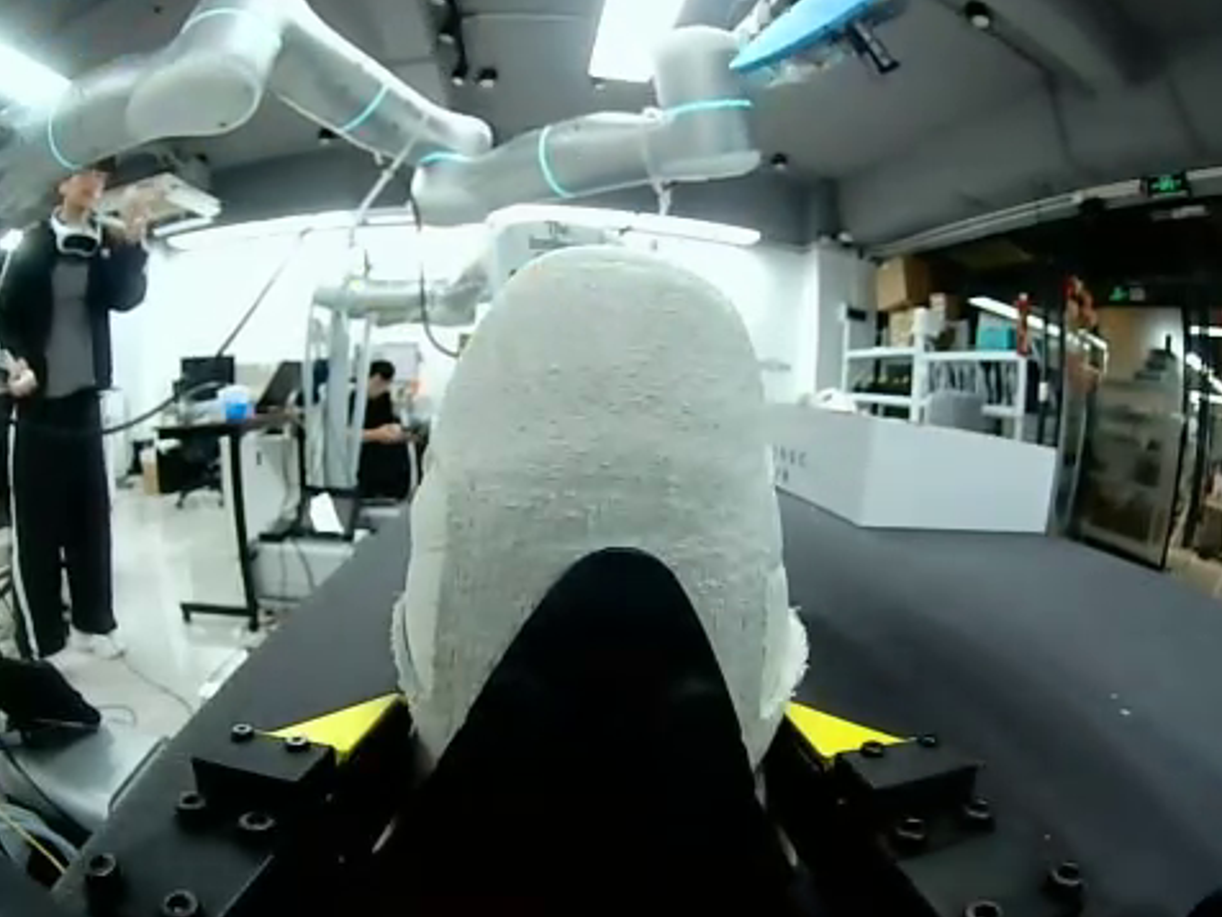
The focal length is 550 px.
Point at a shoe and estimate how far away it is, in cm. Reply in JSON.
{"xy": [599, 425], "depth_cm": 8.1}
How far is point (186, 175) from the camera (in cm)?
311.2
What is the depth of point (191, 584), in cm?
201.3
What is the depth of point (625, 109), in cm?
359.2
